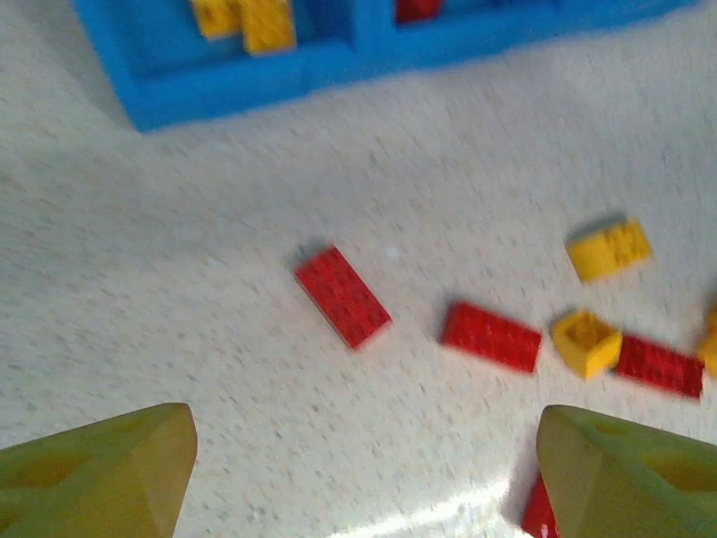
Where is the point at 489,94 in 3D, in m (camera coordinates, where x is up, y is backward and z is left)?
(0.139, -0.346, -0.104)

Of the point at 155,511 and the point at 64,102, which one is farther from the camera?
the point at 64,102

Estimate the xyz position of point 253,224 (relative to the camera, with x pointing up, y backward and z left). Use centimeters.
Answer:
(3.0, -29.6, 7.1)

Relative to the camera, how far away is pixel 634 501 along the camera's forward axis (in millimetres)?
62

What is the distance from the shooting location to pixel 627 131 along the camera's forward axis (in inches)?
14.29

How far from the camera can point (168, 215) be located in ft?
0.94

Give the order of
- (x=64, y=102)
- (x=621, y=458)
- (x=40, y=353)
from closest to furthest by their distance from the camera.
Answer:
(x=621, y=458) < (x=40, y=353) < (x=64, y=102)

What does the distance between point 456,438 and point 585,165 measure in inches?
9.33

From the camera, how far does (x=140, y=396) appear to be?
10.44 inches

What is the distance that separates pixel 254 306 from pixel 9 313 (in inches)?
5.74

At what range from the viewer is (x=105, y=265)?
0.905 ft

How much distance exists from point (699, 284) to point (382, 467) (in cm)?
29.2

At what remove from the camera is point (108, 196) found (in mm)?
283

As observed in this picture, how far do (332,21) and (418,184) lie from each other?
124 millimetres

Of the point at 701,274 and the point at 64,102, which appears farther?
the point at 701,274

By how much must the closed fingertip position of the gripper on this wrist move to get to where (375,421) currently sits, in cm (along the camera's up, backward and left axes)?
(-6.6, -19.2, -1.0)

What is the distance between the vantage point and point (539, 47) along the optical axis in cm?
36.3

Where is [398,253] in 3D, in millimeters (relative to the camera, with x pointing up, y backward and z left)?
(10, -310, -28)

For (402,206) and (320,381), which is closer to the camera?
(320,381)

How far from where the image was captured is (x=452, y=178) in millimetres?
328

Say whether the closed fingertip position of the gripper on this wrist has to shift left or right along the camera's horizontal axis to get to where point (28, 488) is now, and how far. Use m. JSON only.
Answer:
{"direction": "left", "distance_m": 0.047}

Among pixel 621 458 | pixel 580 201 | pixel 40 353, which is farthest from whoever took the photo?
pixel 580 201

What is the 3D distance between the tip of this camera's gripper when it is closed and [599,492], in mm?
44

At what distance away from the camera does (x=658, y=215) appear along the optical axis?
1.157 ft

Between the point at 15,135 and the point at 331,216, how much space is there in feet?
0.70

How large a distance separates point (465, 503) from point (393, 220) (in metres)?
0.20

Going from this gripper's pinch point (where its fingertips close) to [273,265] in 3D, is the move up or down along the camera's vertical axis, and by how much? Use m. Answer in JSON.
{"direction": "up", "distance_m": 0.036}
